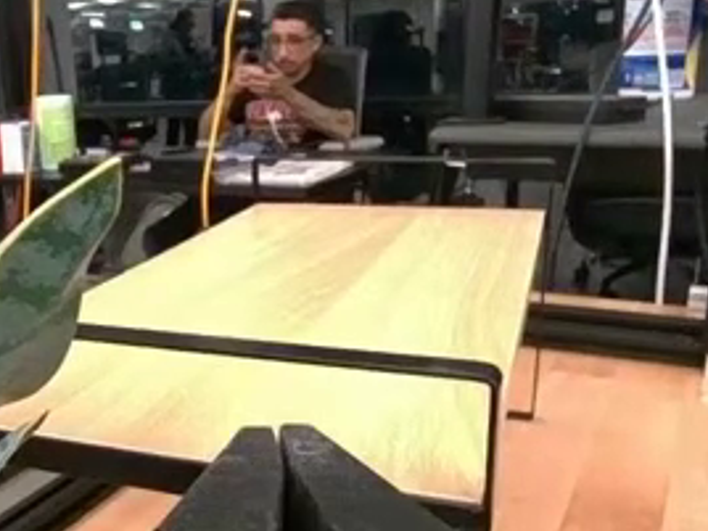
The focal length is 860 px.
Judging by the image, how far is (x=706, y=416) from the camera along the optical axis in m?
0.646

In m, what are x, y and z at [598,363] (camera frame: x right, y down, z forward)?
(0.191, 0.081, 0.741)

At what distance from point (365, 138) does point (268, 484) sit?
3119 mm

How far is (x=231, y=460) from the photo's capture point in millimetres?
92

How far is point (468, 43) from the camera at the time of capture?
1.201 meters

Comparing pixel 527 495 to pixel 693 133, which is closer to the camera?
pixel 527 495

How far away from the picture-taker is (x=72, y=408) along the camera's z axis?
24.9 cm

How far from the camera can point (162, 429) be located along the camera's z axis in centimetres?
23.6

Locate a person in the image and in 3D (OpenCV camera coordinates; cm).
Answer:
(291, 80), at (-22.8, -63.6, 302.7)

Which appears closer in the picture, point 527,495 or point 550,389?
point 527,495

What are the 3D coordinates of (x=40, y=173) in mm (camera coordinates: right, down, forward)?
(-881, -265, 2317)

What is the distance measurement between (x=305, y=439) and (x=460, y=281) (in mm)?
323

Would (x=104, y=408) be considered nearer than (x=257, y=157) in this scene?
Yes

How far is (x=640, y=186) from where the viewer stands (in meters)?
1.102

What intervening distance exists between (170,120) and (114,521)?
127.42 inches

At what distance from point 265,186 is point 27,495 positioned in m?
1.621

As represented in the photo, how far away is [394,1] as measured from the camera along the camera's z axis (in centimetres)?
359.1

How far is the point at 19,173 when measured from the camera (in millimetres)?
2316
